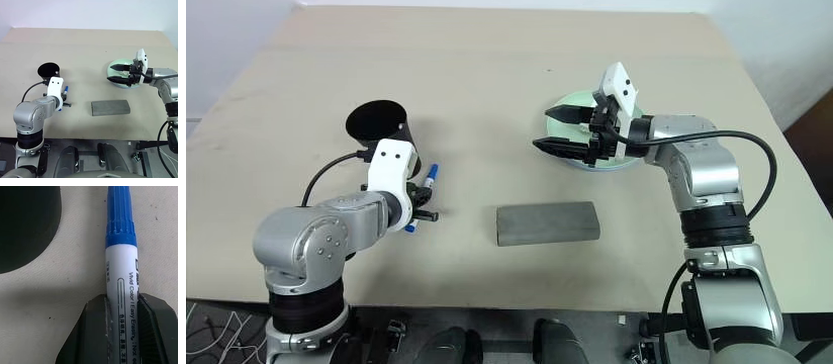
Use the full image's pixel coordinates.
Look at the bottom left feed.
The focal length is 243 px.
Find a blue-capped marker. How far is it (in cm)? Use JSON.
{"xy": [120, 226], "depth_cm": 10.1}
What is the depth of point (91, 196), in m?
0.125
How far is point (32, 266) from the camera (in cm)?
10.9
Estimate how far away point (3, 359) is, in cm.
9.5
